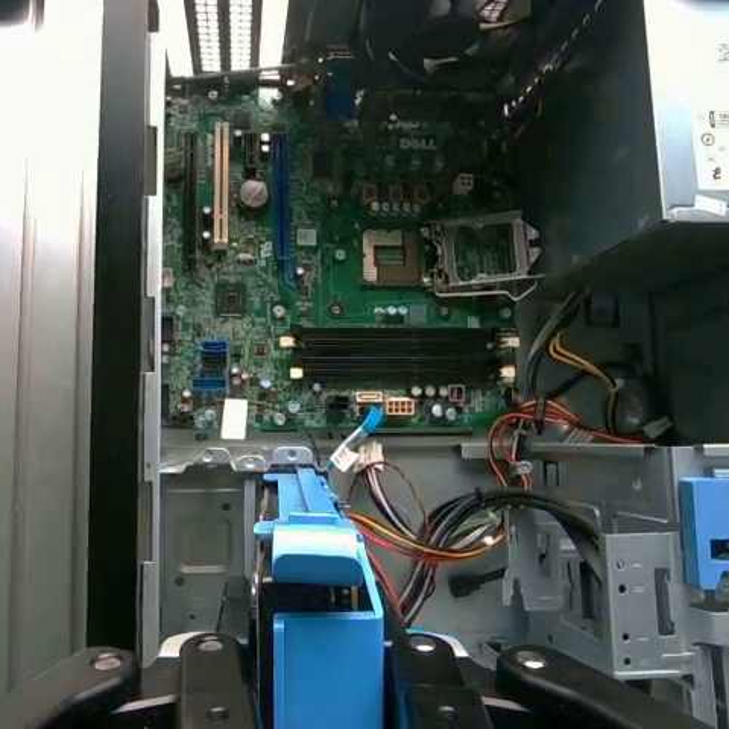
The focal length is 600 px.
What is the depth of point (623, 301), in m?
0.426
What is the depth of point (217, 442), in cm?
39.3
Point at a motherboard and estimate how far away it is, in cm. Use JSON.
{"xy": [350, 251], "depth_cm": 41.2}
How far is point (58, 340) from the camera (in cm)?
41.4
